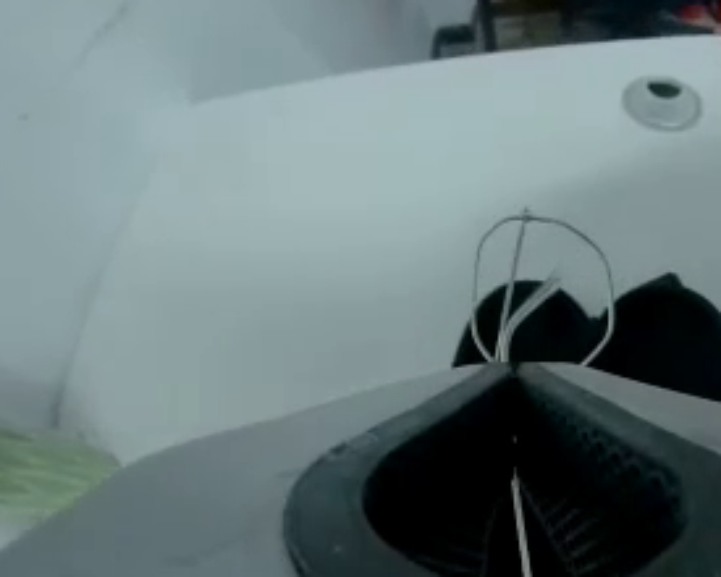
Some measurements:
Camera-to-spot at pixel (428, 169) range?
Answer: Around 278 mm
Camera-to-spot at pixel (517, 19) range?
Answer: Around 1185 mm
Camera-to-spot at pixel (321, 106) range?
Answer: Around 348 mm
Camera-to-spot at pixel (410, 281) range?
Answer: Around 255 mm
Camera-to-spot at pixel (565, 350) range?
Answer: Around 193 mm
